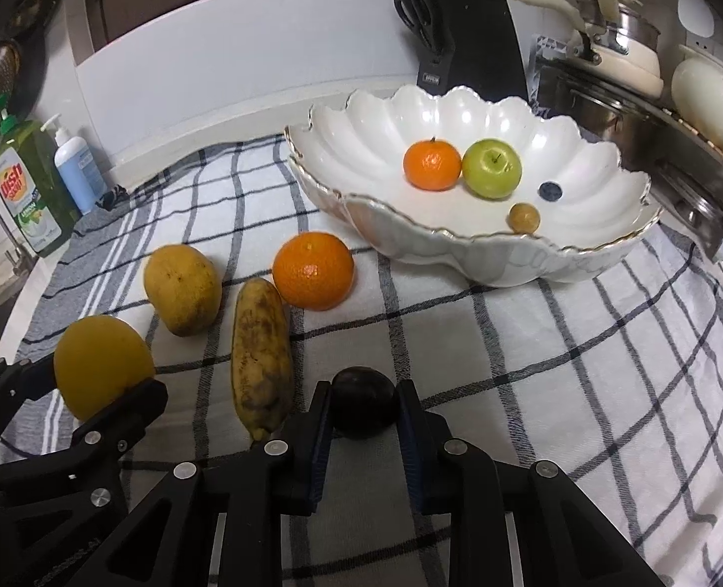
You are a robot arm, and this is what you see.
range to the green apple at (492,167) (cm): 20.2
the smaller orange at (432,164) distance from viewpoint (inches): 8.7
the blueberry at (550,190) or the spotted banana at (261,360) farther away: blueberry
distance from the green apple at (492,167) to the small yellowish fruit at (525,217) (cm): 4.6
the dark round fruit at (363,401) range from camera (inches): 4.3
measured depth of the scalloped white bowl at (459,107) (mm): 285
